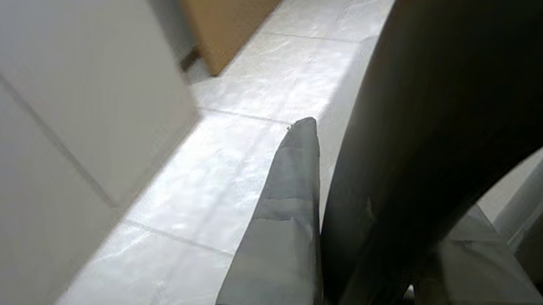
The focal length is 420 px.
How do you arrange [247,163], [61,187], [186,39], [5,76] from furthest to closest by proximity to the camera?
[186,39] → [247,163] → [61,187] → [5,76]

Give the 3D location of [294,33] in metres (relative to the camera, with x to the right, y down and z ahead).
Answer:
(0.124, -0.619, 2.177)

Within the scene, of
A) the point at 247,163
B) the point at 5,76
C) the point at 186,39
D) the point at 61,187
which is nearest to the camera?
the point at 5,76

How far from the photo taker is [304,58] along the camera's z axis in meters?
2.002

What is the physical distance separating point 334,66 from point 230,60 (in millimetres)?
518

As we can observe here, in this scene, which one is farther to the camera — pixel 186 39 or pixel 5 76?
pixel 186 39

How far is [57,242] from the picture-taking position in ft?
4.431

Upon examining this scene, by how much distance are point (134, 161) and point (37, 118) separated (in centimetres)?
39.1

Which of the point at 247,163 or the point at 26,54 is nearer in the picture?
the point at 26,54

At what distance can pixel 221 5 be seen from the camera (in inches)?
75.43

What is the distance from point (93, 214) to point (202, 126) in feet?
1.881

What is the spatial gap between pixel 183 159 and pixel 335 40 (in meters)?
0.939

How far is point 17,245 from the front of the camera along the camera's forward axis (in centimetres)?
124.2

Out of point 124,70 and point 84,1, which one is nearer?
point 84,1

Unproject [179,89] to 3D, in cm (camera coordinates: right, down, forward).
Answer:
(-35.1, -24.6, 168.8)

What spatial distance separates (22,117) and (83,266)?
545mm

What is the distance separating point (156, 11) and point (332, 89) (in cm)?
76.0

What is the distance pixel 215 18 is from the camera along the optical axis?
1895 mm

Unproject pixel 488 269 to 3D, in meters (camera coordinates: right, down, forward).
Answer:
(0.045, 0.024, 0.081)

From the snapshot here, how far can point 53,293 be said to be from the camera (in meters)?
1.378

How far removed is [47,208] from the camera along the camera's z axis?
1.299m

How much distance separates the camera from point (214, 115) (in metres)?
1.855

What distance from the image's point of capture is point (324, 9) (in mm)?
2267
